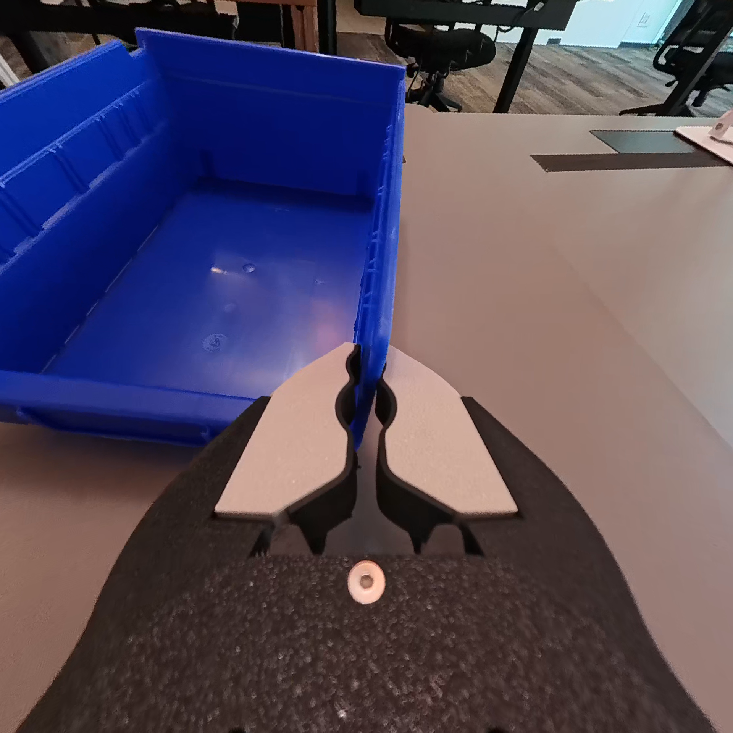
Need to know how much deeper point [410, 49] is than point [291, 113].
1475 mm.
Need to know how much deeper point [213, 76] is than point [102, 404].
132 mm.
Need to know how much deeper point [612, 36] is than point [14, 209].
3737 mm.
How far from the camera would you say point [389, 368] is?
109 mm.
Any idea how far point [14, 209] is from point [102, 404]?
134 mm.
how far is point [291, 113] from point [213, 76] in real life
65 mm.
